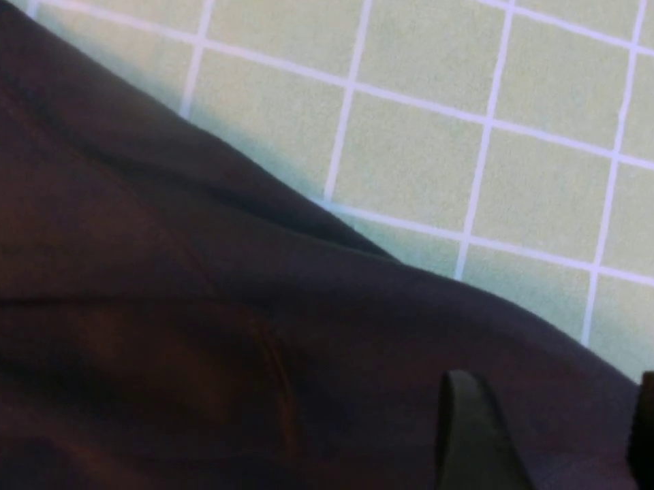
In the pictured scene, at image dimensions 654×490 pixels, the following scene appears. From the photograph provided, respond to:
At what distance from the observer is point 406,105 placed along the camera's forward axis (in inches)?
8.04

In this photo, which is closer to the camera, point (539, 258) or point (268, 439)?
point (268, 439)

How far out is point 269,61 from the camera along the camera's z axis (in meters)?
0.197

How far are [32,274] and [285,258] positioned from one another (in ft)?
0.224

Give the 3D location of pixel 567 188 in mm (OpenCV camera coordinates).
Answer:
(84, -20, 214)

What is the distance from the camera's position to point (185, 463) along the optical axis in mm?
175

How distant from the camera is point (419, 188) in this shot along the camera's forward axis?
0.205 meters

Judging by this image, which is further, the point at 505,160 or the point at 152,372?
the point at 505,160

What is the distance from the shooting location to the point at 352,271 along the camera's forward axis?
0.588 feet

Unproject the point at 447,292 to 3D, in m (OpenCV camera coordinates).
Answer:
(0.036, 0.014, 0.183)

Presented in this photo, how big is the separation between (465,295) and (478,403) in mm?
89

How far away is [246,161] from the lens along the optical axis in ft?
0.594

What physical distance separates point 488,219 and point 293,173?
0.222 ft

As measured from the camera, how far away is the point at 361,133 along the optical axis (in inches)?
7.94

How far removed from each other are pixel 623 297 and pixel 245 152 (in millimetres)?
141

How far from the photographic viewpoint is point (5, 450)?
0.551ft

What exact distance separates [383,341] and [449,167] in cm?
6.5

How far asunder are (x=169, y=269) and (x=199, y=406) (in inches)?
1.58

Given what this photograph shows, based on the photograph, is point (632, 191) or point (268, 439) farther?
point (632, 191)

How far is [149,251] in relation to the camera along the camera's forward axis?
0.172 meters

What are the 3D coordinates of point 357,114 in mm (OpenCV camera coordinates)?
(10, -42, 202)
